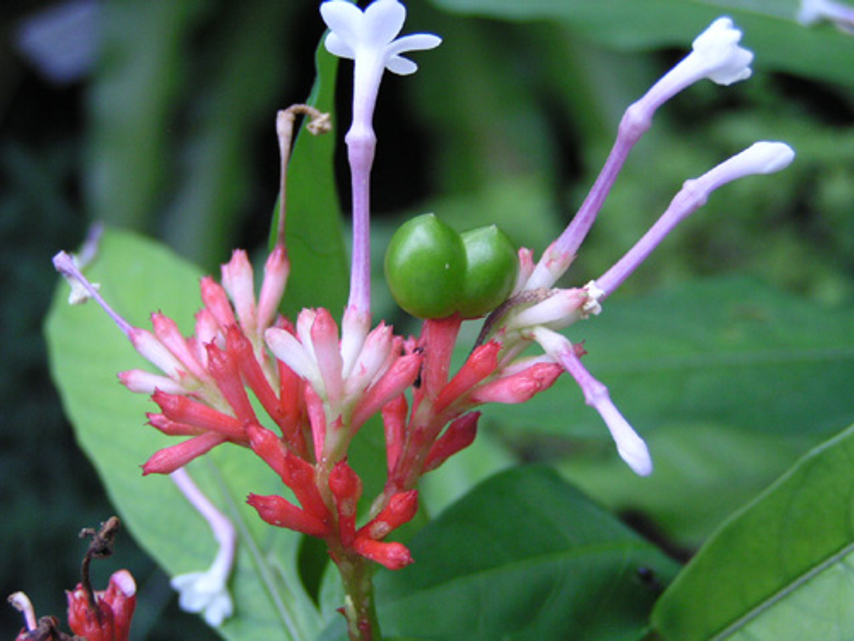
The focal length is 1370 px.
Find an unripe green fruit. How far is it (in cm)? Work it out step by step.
Pixel: (450, 269)
Endpoints: (386, 264), (516, 274)
Size in pixels = √((516 - 386)² + (274 - 264)²) = 130 px
Actual size ≈ 1.0 cm
Depth = focal length × actual size / size in pixels = 1370 × 1.0 / 130 = 10.5 cm
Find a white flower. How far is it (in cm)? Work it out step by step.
Pixel: (596, 400)
Endpoints: (542, 327), (651, 472)
Size in pixels = √((651 - 542)² + (472 - 327)²) = 181 px
Actual size ≈ 1.3 cm
Depth = focal length × actual size / size in pixels = 1370 × 1.3 / 181 = 9.8 cm
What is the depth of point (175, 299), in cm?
15.9
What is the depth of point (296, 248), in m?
0.128
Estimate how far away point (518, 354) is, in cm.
11.7
